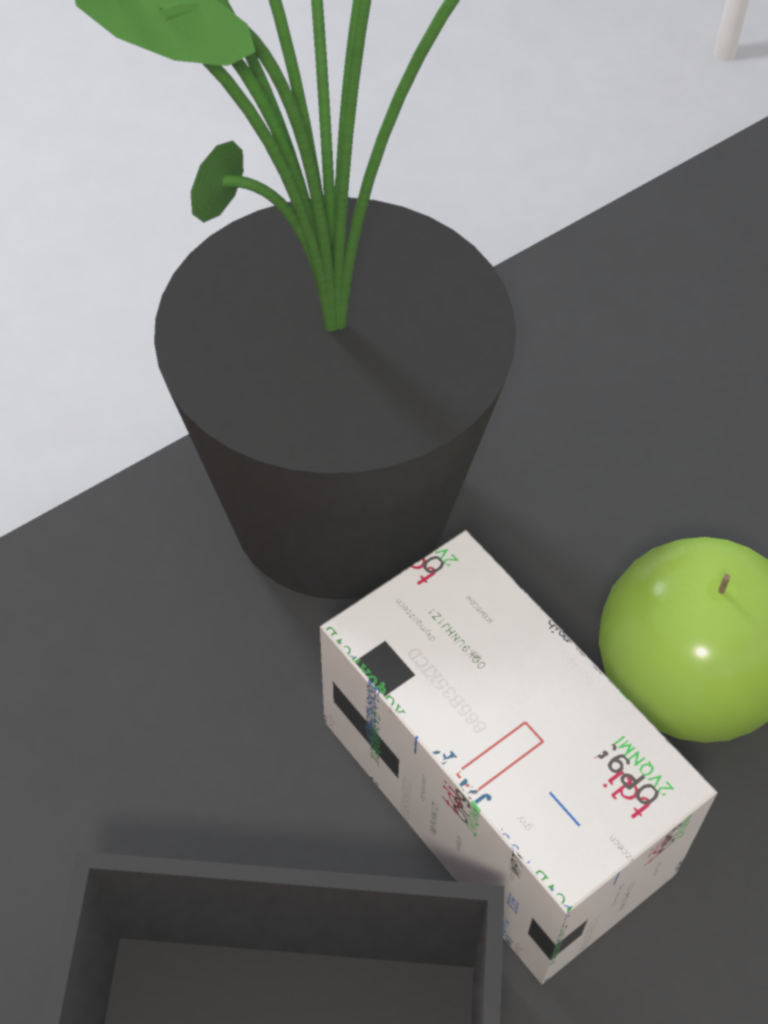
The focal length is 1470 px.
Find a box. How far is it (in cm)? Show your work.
Pixel: (509, 750)
Endpoints: (380, 587), (641, 902)
Size in pixels = √((641 - 380)² + (902 - 587)²) = 409 px
True size ≈ 14.9 cm
Depth = focal length · true size / size in pixels = 1470 · 14.9 / 409 = 53.6 cm
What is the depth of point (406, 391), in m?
0.530
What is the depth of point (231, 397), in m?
0.528
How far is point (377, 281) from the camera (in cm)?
56.0
